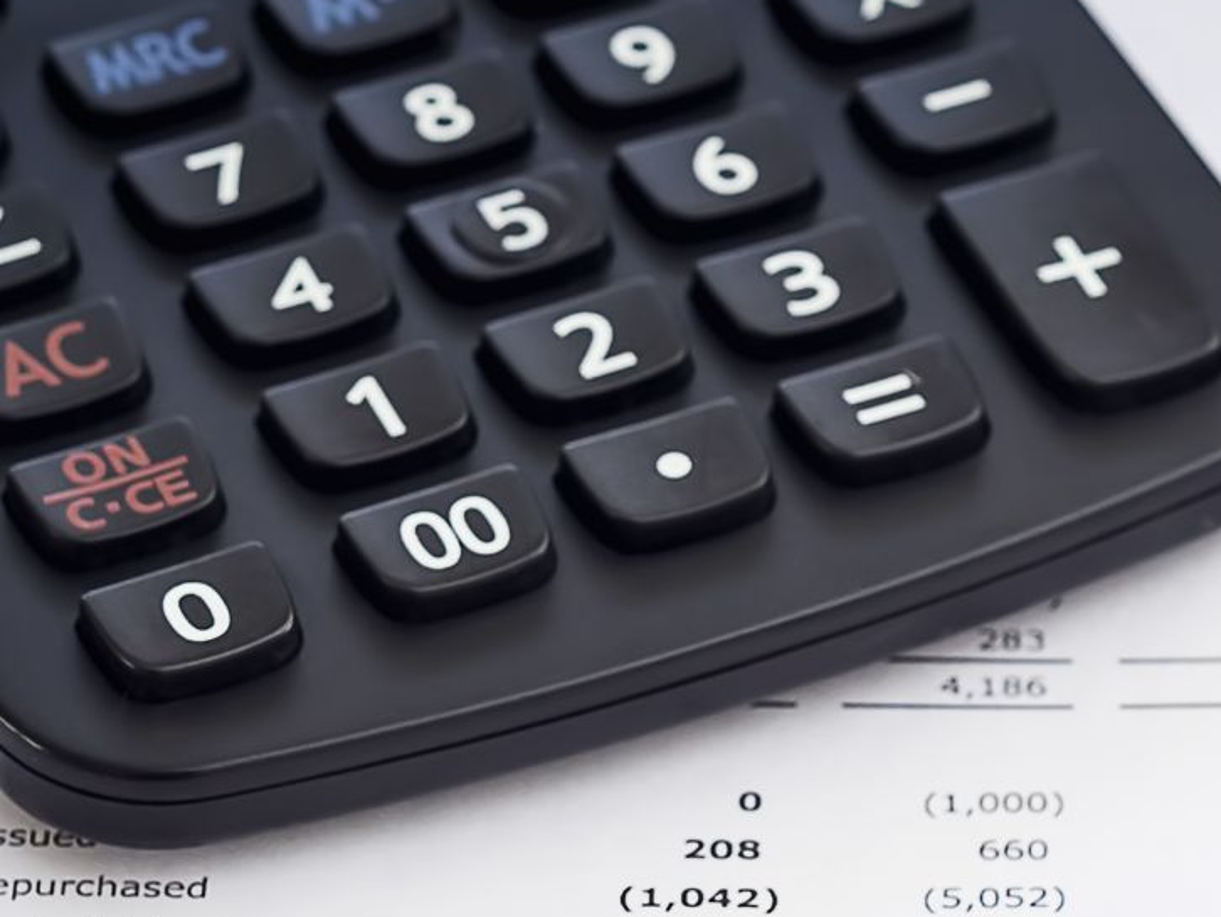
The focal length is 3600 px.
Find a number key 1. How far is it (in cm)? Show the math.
Position in the image: (369, 418)
Opposite edges: (268, 436), (466, 401)
Size in the image = √((466 - 268)² + (436 - 401)²) = 201 px
Actual size ≈ 1.3 cm
Distance = focal length · actual size / size in the image = 3600 · 1.3 / 201 = 23.3 cm
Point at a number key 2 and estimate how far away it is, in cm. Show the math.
Position in the image: (587, 352)
Opposite edges: (485, 369), (683, 337)
Size in the image = √((683 - 485)² + (369 - 337)²) = 201 px
Actual size ≈ 1.3 cm
Distance = focal length · actual size / size in the image = 3600 · 1.3 / 201 = 23.3 cm
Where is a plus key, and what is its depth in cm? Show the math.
Position in the image: (1085, 281)
Opposite edges: (961, 187), (1201, 381)
Size in the image = √((1201 - 961)² + (381 - 187)²) = 309 px
Actual size ≈ 2.0 cm
Distance = focal length · actual size / size in the image = 3600 · 2.0 / 309 = 23.3 cm
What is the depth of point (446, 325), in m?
0.24
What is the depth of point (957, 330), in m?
0.24
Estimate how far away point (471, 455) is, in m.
0.23
